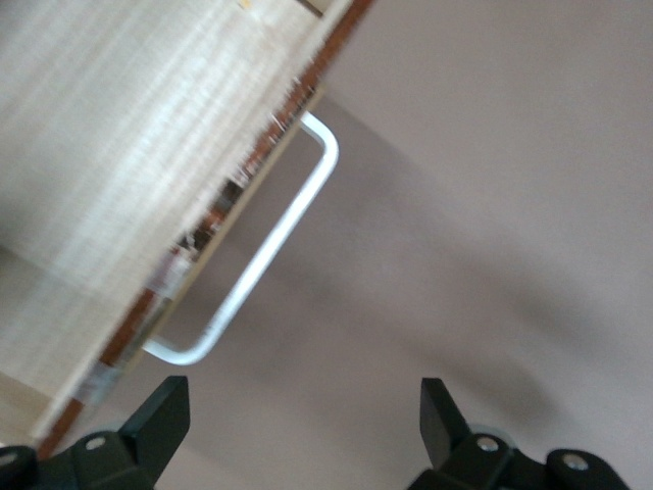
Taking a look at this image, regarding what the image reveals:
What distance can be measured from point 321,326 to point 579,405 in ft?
0.985

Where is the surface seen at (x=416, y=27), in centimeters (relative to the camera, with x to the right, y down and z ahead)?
(8.8, -22.4, 39.6)

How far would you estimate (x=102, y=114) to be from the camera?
0.876 feet

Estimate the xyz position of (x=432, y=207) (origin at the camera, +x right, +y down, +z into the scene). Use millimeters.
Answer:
(104, -42, 403)

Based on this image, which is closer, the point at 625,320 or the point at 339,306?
the point at 339,306

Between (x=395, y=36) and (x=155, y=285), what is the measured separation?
342mm

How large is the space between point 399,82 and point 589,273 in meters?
0.291

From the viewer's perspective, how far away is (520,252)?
0.418 m

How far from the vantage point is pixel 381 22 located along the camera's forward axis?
0.391 m

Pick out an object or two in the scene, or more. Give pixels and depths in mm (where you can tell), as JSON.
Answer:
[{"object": "tray", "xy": [111, 173], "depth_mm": 270}, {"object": "handle", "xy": [255, 259]}]

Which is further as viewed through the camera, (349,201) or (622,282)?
(622,282)

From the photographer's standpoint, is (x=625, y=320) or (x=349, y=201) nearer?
(x=349, y=201)

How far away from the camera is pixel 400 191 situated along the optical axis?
1.306 feet

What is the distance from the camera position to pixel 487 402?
41.5 centimetres

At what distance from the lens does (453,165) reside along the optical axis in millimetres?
405

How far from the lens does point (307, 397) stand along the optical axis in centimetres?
38.8

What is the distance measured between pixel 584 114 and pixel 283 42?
34.4 cm

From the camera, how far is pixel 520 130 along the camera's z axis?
41.5 cm
